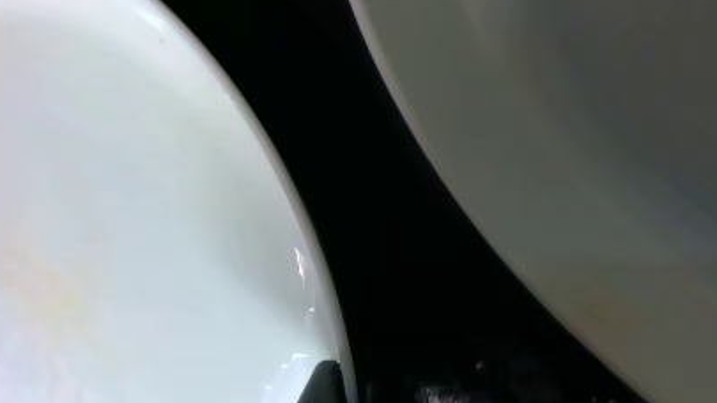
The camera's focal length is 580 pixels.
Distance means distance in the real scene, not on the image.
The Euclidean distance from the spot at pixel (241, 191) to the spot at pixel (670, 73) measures 72 mm.
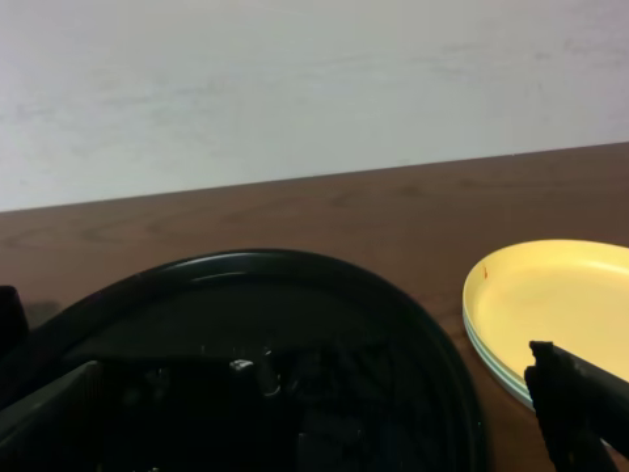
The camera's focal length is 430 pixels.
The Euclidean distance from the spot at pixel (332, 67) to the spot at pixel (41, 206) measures 484 mm.
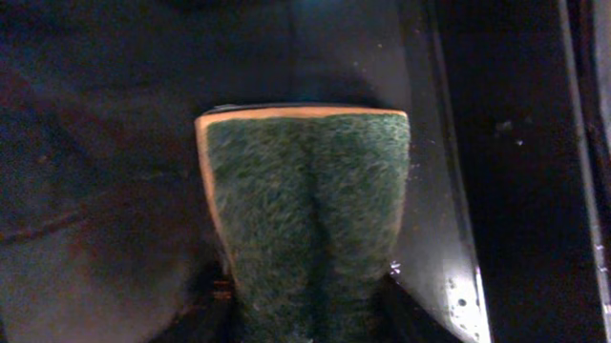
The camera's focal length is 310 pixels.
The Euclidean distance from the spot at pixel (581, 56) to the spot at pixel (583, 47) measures 3 mm.
